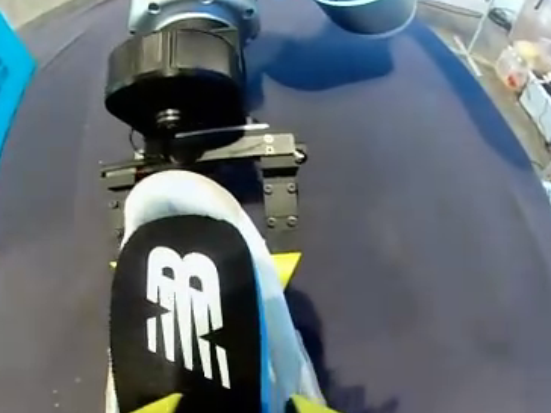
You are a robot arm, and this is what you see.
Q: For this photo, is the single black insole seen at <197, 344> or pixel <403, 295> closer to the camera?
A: the single black insole seen at <197, 344>
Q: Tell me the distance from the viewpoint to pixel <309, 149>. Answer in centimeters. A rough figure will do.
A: around 29 cm
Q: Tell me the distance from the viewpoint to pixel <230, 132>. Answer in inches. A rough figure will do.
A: around 7 in
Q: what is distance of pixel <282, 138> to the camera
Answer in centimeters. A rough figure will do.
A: around 19 cm
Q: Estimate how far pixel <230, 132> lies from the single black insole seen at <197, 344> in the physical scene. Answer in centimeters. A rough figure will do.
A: around 13 cm
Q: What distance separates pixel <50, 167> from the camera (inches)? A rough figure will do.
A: around 11 in
